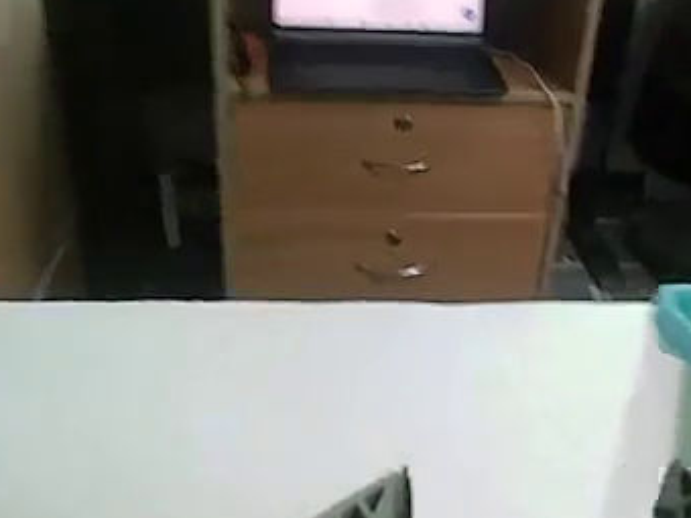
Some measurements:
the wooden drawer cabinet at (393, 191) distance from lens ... 1381 mm.
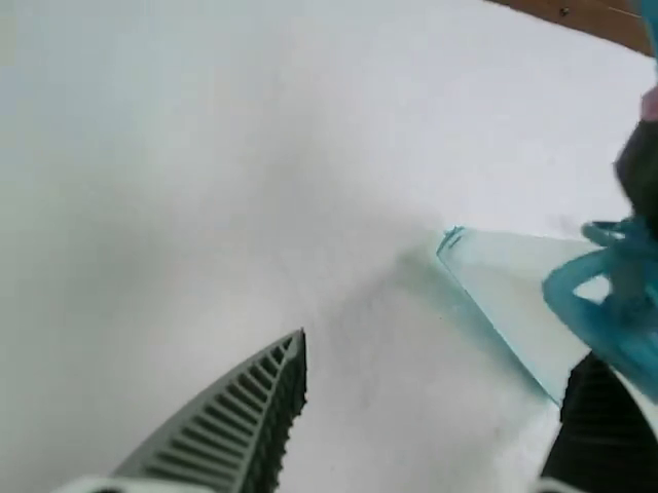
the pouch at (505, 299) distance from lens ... 311 mm.
